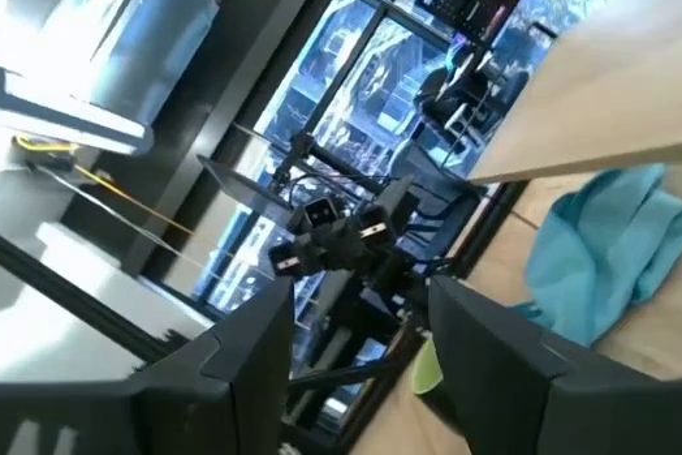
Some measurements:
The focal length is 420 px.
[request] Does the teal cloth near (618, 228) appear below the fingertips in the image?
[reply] no
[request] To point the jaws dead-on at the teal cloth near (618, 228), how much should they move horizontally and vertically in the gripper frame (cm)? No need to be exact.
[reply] right: 26 centimetres; down: 9 centimetres
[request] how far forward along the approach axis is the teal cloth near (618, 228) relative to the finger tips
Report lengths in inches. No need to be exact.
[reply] 10 inches
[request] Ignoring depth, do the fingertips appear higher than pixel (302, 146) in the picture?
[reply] no
